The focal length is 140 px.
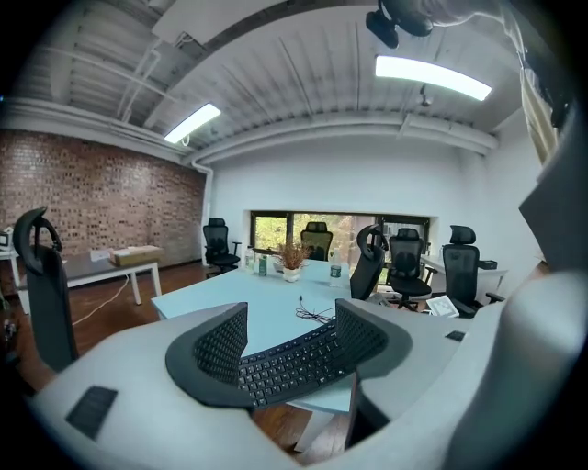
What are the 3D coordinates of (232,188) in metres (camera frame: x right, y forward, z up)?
(-1.373, 2.969, 1.050)

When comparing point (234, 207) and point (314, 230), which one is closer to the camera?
point (314, 230)

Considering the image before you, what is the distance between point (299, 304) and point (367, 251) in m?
0.396

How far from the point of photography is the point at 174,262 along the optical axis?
2622mm

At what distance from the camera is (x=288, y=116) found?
2.035 m

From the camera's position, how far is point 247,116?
1983 mm

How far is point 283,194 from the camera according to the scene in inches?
102.74

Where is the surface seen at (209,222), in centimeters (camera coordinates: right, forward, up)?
(-156.7, 240.4, 21.9)

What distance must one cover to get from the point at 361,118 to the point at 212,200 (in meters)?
3.462

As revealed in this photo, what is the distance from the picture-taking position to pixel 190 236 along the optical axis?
3.028 metres

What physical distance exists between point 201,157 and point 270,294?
311.0 centimetres

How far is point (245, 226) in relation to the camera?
300.8cm

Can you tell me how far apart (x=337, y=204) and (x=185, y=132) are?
8.788ft

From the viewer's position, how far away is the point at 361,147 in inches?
80.59

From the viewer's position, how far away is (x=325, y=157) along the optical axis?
2.277 m

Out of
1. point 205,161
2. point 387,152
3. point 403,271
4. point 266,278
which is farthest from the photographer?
point 205,161

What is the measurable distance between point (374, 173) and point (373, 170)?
0.217 feet

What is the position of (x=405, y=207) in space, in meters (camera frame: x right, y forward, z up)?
(1.874, 1.912, 0.436)

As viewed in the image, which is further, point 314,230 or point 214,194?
point 214,194

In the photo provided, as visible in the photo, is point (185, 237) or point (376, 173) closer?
point (376, 173)

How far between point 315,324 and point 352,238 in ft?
7.358

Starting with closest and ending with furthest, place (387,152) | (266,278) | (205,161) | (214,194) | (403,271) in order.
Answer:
(266,278) < (403,271) < (387,152) < (205,161) < (214,194)

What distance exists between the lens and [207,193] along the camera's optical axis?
117.54 inches
